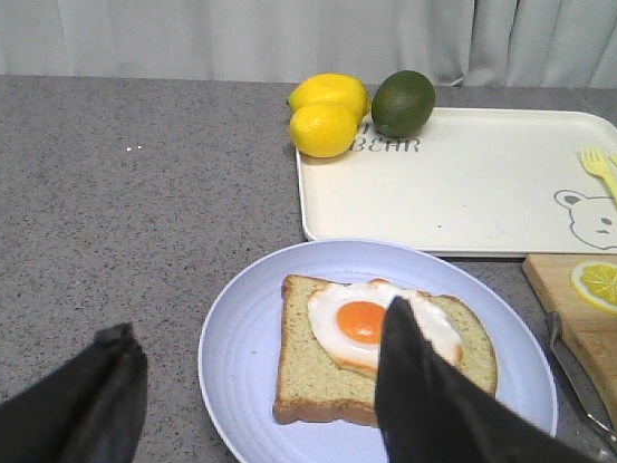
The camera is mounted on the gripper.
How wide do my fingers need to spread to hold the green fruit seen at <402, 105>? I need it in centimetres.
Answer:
Somewhere near 6.4 centimetres.
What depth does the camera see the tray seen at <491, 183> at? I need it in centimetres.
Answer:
It's roughly 56.3 centimetres from the lens.
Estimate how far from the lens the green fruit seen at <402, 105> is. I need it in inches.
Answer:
23.3 inches.
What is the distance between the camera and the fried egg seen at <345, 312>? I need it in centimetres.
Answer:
It's 37.0 centimetres away.
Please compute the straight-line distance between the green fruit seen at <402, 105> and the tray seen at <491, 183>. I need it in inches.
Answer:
Around 4.9 inches.
